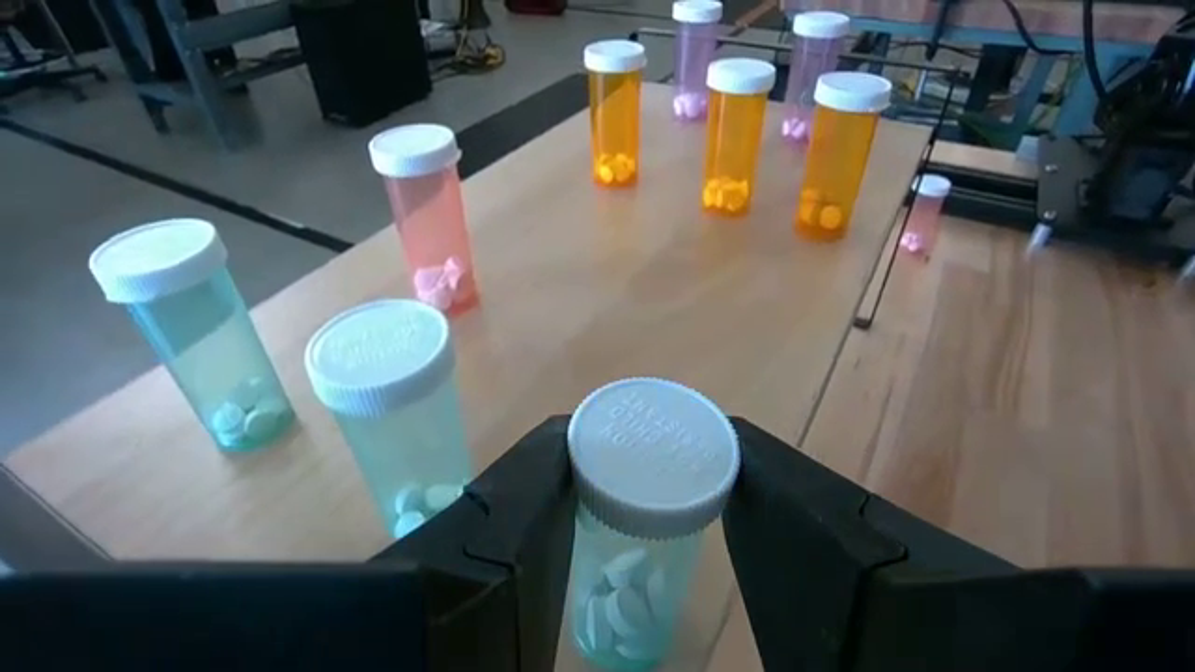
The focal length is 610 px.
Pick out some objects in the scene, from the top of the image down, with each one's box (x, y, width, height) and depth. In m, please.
1. black box: [291, 0, 140, 127], 2.931 m
2. orange pill bottle: [584, 39, 62, 148], 0.263 m
3. orange pill bottle: [702, 58, 73, 159], 0.237 m
4. orange pill bottle: [795, 71, 98, 170], 0.220 m
5. pink pill bottle: [368, 123, 110, 192], 0.184 m
6. pink pill bottle: [900, 174, 52, 85], 0.512 m

